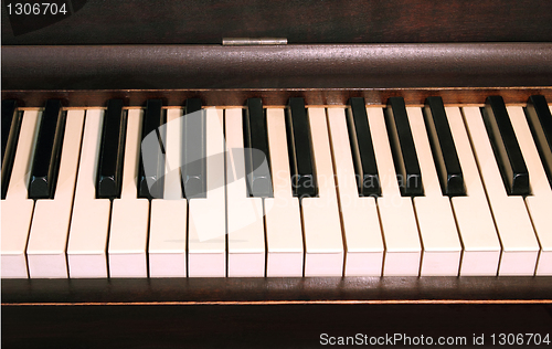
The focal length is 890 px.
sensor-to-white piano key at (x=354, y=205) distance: 566 millimeters.
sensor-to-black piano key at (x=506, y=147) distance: 595 millimeters.
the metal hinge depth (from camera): 612 millimeters.
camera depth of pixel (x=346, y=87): 627 millimeters.
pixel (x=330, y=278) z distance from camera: 558 millimeters.
